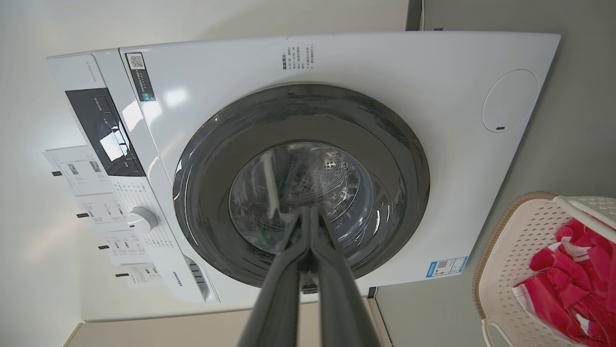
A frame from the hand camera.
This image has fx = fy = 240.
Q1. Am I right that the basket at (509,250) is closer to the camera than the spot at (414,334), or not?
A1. yes

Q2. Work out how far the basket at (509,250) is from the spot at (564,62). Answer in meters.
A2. 0.350m

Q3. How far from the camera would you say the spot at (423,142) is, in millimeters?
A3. 439mm

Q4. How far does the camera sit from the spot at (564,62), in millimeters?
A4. 388mm

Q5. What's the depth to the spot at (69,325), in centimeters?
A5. 129.8cm

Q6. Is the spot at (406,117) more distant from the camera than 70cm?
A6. no

